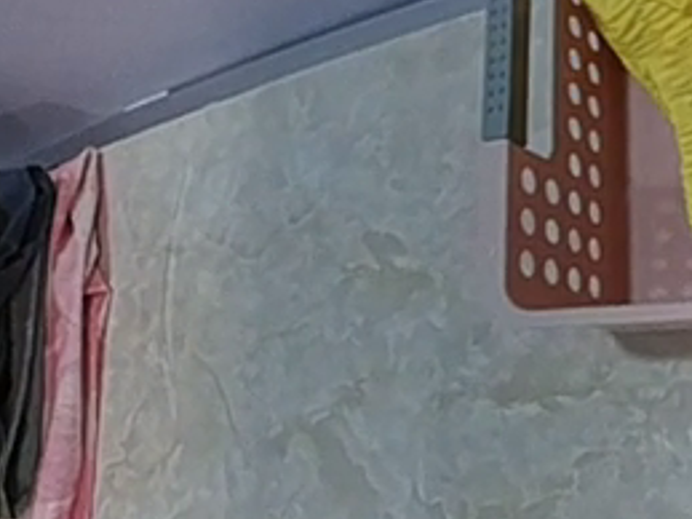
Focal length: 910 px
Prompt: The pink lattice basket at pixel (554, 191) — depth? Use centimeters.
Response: About 32.2cm.

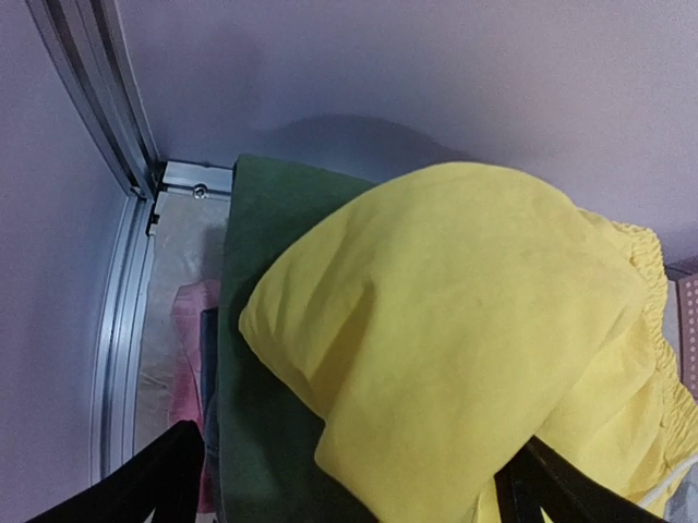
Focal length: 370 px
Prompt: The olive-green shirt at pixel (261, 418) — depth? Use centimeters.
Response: About 14.5cm.

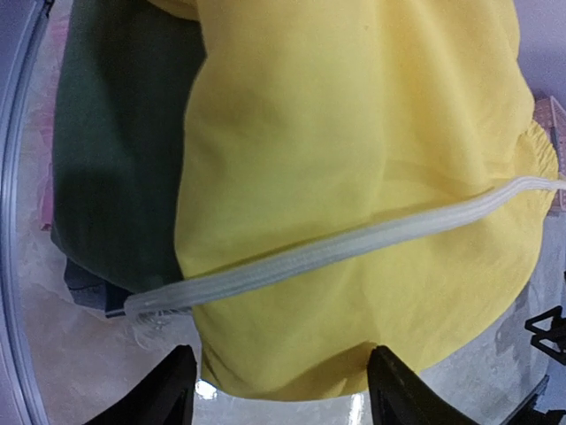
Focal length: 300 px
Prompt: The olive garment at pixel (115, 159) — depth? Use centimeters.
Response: About 10.0cm.

